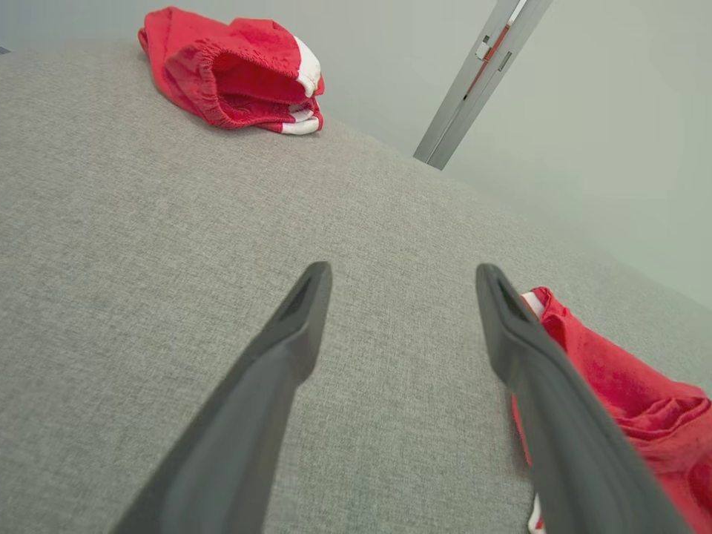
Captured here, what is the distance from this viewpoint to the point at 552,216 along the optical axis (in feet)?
2.572

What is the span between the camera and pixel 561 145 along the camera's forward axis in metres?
0.684

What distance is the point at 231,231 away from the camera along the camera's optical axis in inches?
9.11

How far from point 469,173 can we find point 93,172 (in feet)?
2.232

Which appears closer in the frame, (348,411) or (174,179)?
(348,411)

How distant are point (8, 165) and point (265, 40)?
22.3 cm

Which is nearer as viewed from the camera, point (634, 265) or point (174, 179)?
point (174, 179)

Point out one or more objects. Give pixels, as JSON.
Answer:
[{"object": "garment", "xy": [659, 415]}]

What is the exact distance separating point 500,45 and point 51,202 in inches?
26.51

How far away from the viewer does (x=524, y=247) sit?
0.372m

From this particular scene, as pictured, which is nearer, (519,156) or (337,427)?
(337,427)

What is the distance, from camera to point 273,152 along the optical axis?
1.007ft

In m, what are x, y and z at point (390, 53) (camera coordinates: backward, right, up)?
(-0.636, 0.062, 0.386)

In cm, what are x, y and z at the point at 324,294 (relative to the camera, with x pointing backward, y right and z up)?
(-9.8, -0.8, -0.7)

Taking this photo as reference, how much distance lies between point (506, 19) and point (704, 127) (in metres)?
0.449

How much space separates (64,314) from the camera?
0.555ft

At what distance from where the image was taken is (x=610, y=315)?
34.2 cm

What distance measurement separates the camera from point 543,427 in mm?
65
